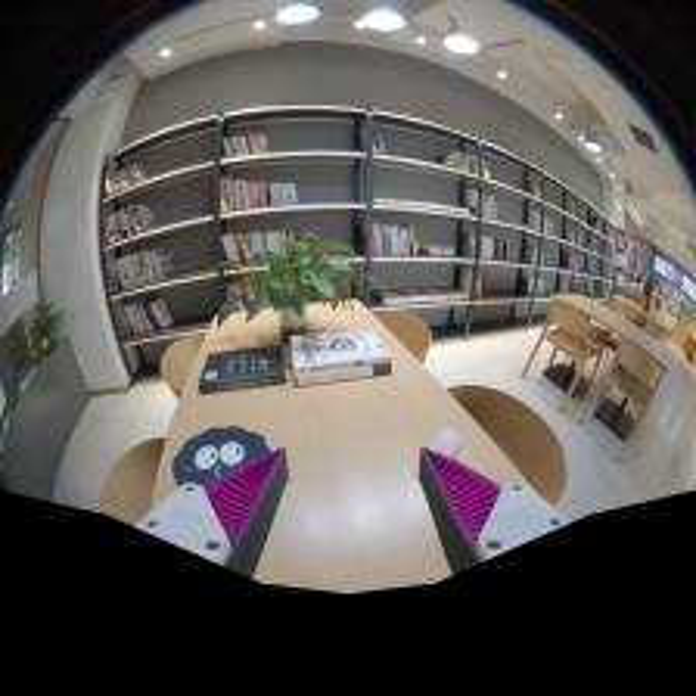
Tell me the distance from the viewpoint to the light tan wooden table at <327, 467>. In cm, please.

The light tan wooden table at <327, 467> sits about 46.6 cm away.

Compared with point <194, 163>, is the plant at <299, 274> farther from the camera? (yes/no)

No

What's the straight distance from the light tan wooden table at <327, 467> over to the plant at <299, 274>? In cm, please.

Around 53.6 cm.

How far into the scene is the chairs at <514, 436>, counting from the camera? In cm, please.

The depth is 61.8 cm.

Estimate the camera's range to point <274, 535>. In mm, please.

It's about 331 mm away.

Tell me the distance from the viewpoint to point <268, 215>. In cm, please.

Approximately 195.4 cm.

